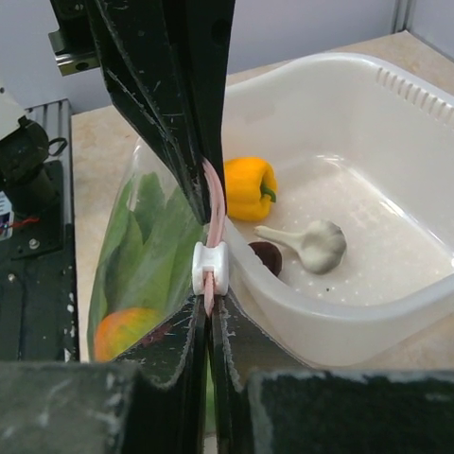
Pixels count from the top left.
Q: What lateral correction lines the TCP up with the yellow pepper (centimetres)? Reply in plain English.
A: The lateral offset of the yellow pepper from the gripper fingertips is 4 centimetres to the right.
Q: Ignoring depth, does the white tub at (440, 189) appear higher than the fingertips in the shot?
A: Yes.
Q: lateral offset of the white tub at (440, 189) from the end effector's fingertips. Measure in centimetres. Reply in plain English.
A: The horizontal offset in the image from the tool tip to the white tub is 25 centimetres to the right.
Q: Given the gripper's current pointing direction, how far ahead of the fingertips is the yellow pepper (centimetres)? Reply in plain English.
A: In the pointing direction, the distance still to close between the jaws and the yellow pepper is 28 centimetres.
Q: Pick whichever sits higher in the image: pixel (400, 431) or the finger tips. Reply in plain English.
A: The finger tips are higher in the image.
